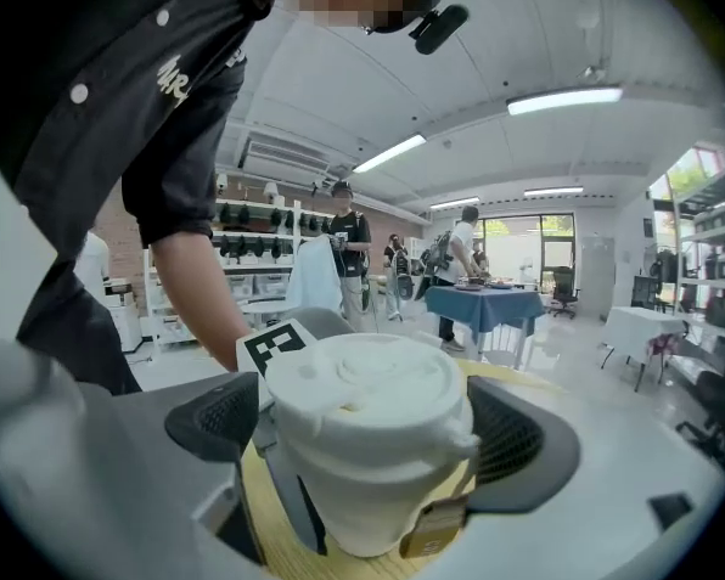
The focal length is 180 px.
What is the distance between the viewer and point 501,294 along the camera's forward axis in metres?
1.170

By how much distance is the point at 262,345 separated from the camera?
0.162 m

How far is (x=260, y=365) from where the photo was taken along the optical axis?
0.146 metres

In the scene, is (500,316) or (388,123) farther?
(388,123)

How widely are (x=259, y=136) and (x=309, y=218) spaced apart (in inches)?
56.00

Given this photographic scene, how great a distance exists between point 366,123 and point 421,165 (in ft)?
4.779

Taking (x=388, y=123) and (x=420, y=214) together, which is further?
(x=420, y=214)

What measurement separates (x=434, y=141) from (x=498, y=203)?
3269mm

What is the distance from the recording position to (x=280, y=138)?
191.4cm

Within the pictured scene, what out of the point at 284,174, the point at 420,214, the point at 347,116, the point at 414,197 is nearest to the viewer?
the point at 347,116

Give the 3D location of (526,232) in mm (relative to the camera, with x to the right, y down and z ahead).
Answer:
(4358, -1494, 3850)

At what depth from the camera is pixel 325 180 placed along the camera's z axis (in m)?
3.061

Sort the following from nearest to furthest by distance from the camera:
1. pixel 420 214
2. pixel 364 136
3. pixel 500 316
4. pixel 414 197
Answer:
pixel 500 316 < pixel 364 136 < pixel 414 197 < pixel 420 214

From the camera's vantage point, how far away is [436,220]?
5291mm

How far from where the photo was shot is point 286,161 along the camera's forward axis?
230.5 centimetres

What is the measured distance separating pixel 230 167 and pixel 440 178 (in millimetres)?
3965

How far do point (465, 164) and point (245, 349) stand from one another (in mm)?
3975

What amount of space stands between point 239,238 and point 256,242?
0.772 ft

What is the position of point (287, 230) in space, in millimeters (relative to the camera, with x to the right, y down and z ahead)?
(-1128, -900, 2583)

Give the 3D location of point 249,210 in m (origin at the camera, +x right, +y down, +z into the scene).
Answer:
(-1.613, -1.134, 2.267)

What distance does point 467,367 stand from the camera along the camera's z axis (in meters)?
0.383

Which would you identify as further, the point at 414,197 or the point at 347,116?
the point at 414,197

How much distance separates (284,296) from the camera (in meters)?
2.483
